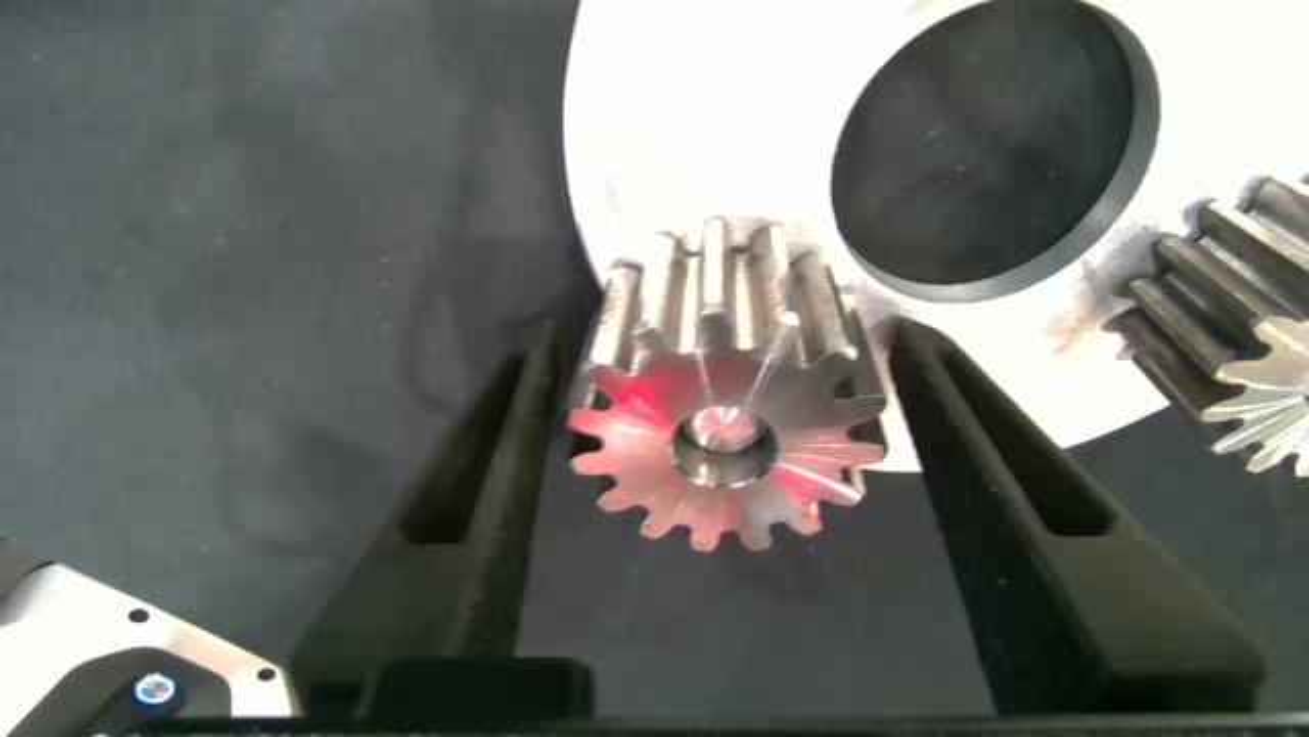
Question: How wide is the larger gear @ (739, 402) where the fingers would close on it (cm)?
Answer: 4.2 cm

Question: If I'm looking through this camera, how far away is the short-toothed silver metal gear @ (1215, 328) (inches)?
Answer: 4.0 in

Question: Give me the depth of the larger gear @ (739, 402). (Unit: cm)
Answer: 9.6 cm

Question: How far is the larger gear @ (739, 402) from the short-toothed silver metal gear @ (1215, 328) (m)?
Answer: 0.076 m

